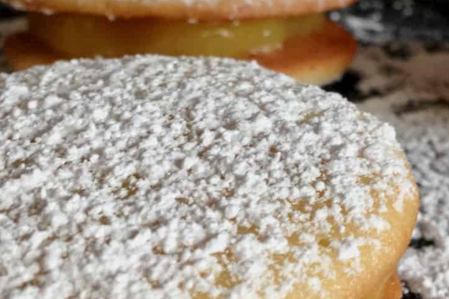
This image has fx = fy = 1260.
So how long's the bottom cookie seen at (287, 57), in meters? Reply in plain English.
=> The longest measurement of the bottom cookie seen at (287, 57) is around 0.057 meters.
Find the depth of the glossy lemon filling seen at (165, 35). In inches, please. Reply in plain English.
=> The distance from the camera to the glossy lemon filling seen at (165, 35) is 7.7 inches.
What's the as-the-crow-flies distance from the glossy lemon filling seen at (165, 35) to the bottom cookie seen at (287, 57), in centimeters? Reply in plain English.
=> The glossy lemon filling seen at (165, 35) and the bottom cookie seen at (287, 57) sit about 2.1 centimeters from each other.
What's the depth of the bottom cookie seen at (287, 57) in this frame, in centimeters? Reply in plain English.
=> The bottom cookie seen at (287, 57) has a depth from the camera of 20.4 centimeters.
